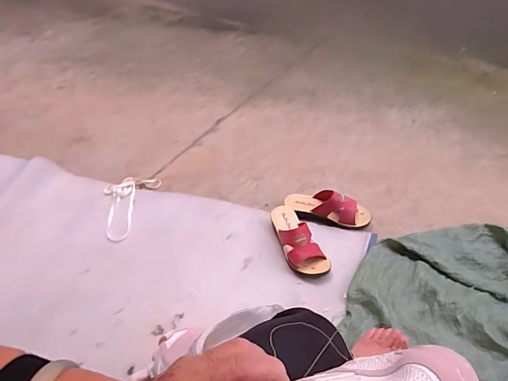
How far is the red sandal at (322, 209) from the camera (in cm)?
107.5
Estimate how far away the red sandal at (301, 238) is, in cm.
100.1
